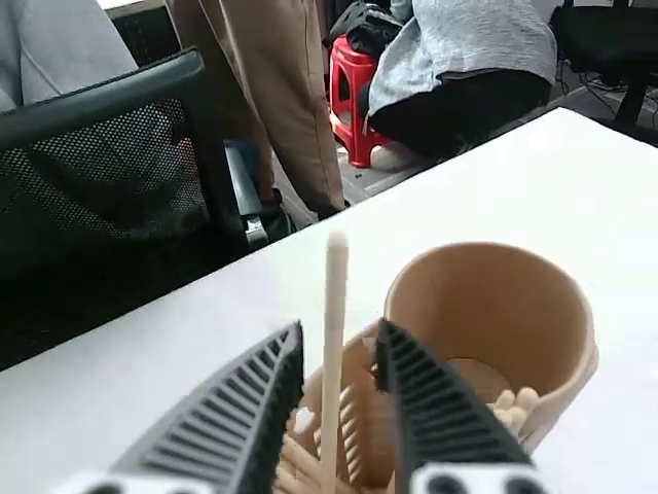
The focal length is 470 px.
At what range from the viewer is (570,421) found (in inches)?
11.36

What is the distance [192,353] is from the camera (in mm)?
329

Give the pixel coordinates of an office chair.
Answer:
(114, 154)

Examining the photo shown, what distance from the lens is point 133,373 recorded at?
322mm

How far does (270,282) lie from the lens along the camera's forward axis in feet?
1.191

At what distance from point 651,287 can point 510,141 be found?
0.180 m

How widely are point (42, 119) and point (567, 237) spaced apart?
45.2 cm

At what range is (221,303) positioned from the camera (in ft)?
1.158

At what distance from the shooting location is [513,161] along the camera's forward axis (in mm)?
437

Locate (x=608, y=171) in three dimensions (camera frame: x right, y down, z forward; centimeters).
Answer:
(26.2, -6.3, 42.4)

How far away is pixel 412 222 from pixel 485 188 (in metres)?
0.078

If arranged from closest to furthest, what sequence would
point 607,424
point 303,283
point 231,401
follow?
point 231,401, point 607,424, point 303,283

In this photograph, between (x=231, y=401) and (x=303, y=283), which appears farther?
(x=303, y=283)

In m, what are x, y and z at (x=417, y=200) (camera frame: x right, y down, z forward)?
(0.088, -0.036, 0.411)

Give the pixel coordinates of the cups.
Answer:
(494, 309)

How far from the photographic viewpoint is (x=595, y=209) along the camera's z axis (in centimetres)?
39.5

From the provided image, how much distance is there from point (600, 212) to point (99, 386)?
1.347 ft

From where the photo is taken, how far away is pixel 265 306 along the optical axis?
0.350 meters
